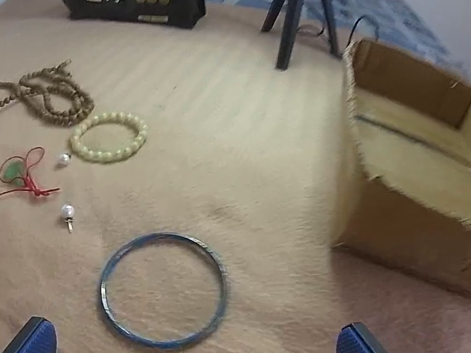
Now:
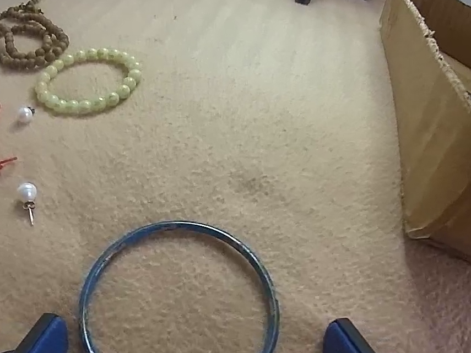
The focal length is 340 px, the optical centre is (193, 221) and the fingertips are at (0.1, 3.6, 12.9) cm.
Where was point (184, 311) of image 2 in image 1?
[167, 288]
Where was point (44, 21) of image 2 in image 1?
[73, 84]
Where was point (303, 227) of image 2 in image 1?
[251, 239]
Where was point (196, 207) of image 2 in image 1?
[179, 225]
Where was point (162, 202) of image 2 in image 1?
[158, 221]
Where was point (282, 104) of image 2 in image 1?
[247, 155]
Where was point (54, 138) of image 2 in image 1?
[86, 177]
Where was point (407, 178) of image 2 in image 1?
[336, 206]
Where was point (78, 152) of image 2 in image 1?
[103, 187]
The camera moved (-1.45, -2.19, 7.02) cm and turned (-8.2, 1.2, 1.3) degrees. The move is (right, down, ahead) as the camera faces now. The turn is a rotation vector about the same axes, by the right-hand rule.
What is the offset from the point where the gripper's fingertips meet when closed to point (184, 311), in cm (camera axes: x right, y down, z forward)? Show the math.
Same point in image 1: (167, 288)
Lens distortion: small
Corrected for the turn = (167, 288) rotated by (8.2, -1.2, -1.3) degrees = (161, 239)
Parallax in y = 239 - 311 = -72 px
Pixels from centre = 239 - 221 = 18 px
Depth = (focal length × move down - pixels from centre × move ahead) / parallax = (340 × (-2.19) - 18 × 7.02) / (-72) = (-744.6 - 126.36) / (-72) = -870.96 / (-72) = 12.1 cm
Right of the camera = (x - centre x) × depth / focal length = (184 - 193) × 12.1 / 340 = -0.3 cm
Down from the camera = (y - centre y) × depth / focal length = (311 - 221) × 12.1 / 340 = 3.2 cm
Offset = (right, down, depth) - fingertips = (-0.3, 3.2, 12.1) - (0.1, 3.6, 12.9) = (-0.4, -0.4, -0.8) cm
Between the fingers? yes
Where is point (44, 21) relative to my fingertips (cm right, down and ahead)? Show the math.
Same point in image 1: (73, 84)
Lens distortion: too large to triangulate
Depth by eye ≈ 21.0 cm
Right of the camera ≈ -11.5 cm
Down from the camera ≈ -15.5 cm
Offset = (right, down, depth) - fingertips = (-11.5, -15.5, 21.0) - (0.1, 3.6, 12.9) = (-11.6, -19.1, 8.1) cm
Between the fingers? no
